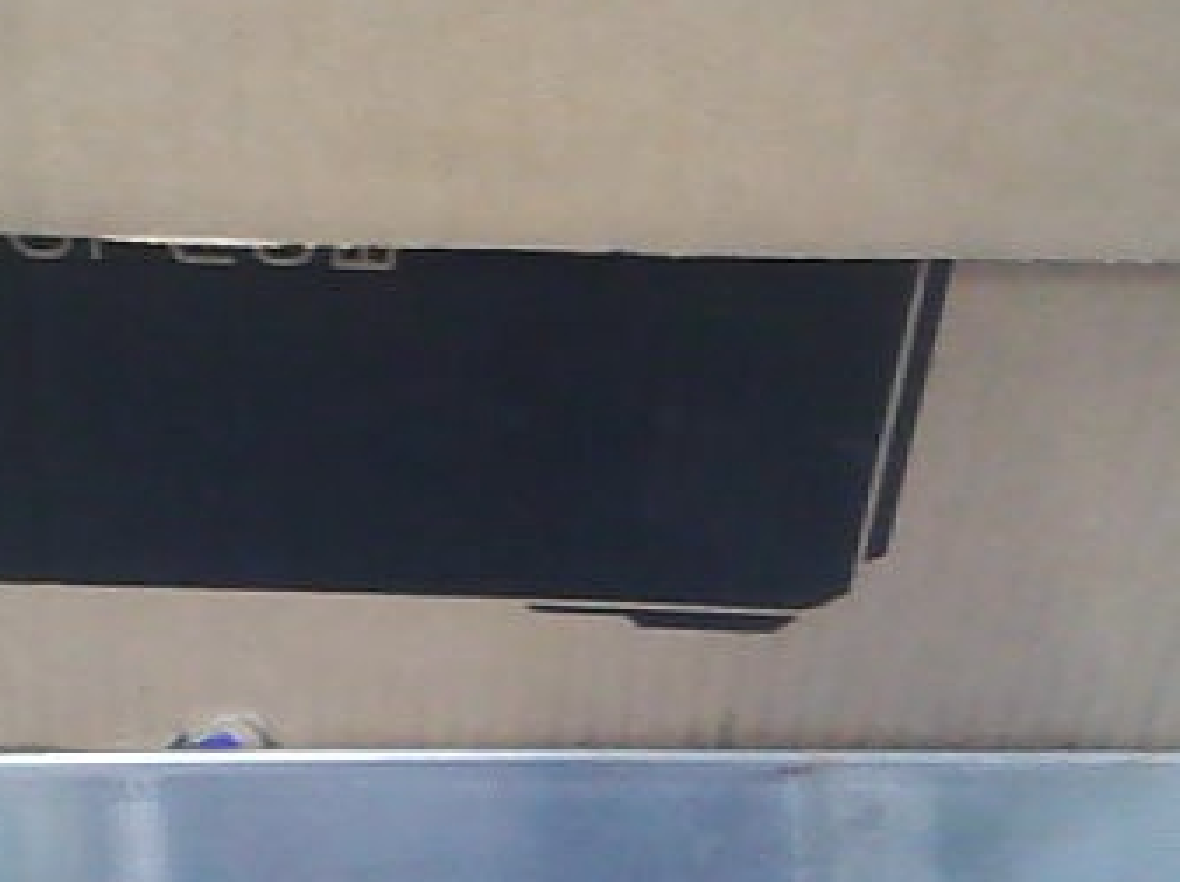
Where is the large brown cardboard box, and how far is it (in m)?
(936, 152), 0.240 m
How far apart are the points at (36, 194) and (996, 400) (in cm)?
15.3
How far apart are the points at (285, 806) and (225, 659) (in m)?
0.033
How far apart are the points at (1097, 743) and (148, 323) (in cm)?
18.7
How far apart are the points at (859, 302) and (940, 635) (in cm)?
7.1
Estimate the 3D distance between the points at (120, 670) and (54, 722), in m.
0.019
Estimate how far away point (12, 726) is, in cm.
31.3
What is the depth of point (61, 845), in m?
0.323
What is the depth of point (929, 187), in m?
0.243
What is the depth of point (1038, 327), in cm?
26.9
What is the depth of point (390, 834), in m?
0.321
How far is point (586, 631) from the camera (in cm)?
30.1
